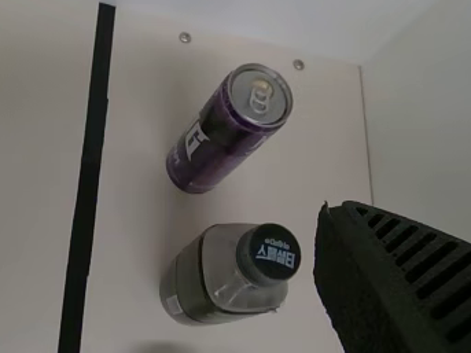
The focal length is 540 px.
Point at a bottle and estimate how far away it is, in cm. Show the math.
Pixel: (230, 275)
Edge pixels: (230, 224), (230, 320)
Apparent span = 320 - 224 = 96 px
Physical span: about 7.0 cm
Depth = focal length * physical span / apparent span = 540 * 7.0 / 96 = 39.4 cm
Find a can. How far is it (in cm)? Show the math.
Pixel: (250, 106)
Edge pixels: (204, 106), (251, 153)
Apparent span = sqrt((251 - 204)^2 + (153 - 106)^2) = 66 px
Physical span: about 5.2 cm
Depth = focal length * physical span / apparent span = 540 * 5.2 / 66 = 42.5 cm
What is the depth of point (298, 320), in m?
0.519
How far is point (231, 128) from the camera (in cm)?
41.0
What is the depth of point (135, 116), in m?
0.541
